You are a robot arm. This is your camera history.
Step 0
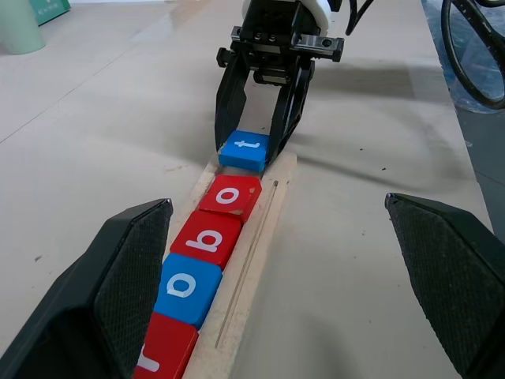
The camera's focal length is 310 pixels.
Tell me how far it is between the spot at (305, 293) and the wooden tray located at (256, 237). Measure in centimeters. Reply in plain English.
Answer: A straight line from the spot at (305, 293) to the wooden tray located at (256, 237) would be 4.3 cm long.
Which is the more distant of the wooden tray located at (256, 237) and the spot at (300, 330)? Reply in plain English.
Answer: Of the wooden tray located at (256, 237) and the spot at (300, 330), the camera is farther from the wooden tray located at (256, 237).
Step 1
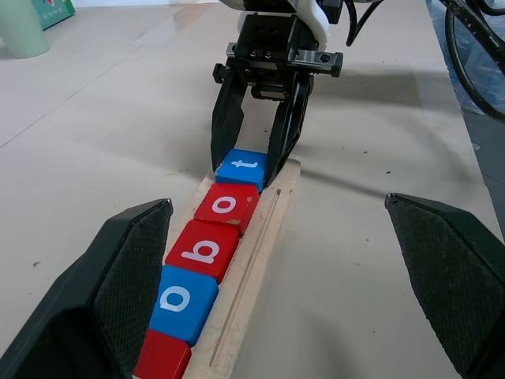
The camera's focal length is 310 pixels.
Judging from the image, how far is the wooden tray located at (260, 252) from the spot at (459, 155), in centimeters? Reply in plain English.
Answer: A straight line from the wooden tray located at (260, 252) to the spot at (459, 155) would be 16.5 cm long.
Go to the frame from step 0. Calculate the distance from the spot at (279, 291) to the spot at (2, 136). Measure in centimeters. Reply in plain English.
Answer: The distance of the spot at (279, 291) from the spot at (2, 136) is about 29.9 cm.
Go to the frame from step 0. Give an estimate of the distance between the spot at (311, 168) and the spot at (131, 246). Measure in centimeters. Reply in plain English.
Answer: The straight-line distance between the spot at (311, 168) and the spot at (131, 246) is 16.9 cm.
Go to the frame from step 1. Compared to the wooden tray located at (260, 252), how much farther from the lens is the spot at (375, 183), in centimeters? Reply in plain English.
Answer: The range offset of the spot at (375, 183) beyond the wooden tray located at (260, 252) is 3.4 cm.
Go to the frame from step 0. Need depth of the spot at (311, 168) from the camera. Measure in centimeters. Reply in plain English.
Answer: Measured from the camera, the spot at (311, 168) is 22.2 cm away.
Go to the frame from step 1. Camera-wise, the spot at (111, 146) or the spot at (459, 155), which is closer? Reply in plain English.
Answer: Out of the spot at (111, 146) and the spot at (459, 155), closest to the camera is the spot at (459, 155).
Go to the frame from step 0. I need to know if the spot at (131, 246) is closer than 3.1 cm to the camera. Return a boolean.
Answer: False
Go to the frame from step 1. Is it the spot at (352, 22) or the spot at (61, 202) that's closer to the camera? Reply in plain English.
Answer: Of the spot at (352, 22) and the spot at (61, 202), the camera is closer to the spot at (61, 202).
